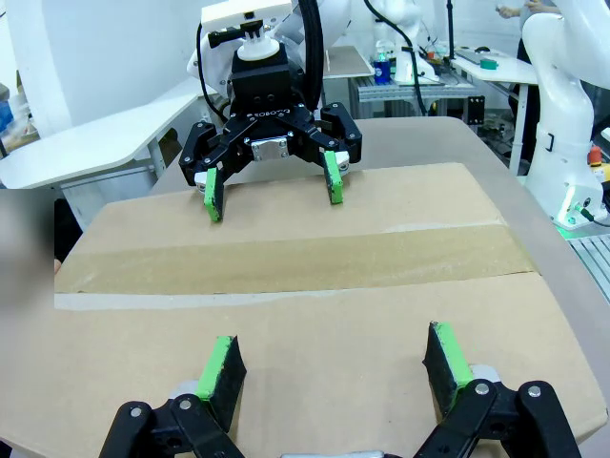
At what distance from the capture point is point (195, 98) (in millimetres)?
1129

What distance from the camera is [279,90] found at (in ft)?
0.936

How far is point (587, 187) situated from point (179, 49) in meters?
2.864

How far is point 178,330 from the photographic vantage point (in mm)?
167

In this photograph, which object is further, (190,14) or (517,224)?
(190,14)

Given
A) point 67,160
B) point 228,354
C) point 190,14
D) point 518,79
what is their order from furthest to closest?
point 190,14
point 518,79
point 67,160
point 228,354

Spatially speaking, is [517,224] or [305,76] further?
[517,224]

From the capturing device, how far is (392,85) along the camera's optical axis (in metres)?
1.473

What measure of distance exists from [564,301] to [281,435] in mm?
304

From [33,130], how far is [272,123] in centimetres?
189.4

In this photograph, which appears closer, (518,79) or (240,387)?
(240,387)

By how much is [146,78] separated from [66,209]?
98.1 centimetres

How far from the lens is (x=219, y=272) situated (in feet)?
0.702

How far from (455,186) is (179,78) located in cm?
271.4

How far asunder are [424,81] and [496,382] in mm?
1602

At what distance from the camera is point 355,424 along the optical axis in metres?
0.117

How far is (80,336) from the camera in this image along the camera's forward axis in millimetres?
166

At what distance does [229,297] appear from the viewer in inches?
7.74

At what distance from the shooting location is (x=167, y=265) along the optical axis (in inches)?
8.87

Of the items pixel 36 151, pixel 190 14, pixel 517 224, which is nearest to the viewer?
pixel 517 224

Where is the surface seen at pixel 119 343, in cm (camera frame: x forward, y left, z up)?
(16.1, 10.0, -5.9)

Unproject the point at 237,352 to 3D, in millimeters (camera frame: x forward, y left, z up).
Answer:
(131, 27, -47)

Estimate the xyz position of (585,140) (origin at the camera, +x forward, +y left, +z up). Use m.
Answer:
(0.463, -0.508, 0.169)
